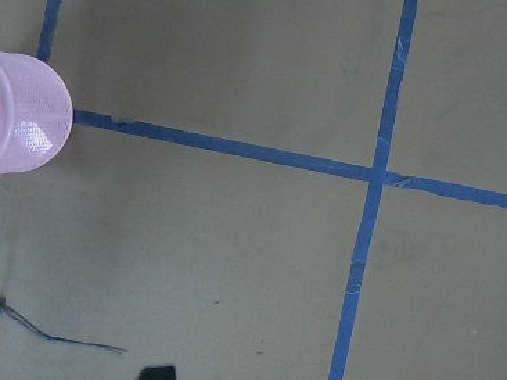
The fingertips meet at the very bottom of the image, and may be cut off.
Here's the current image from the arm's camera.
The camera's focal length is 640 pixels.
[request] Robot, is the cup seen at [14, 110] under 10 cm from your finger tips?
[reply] No
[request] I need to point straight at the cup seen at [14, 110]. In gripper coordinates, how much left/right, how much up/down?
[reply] 18.1 cm left; 5.7 cm up
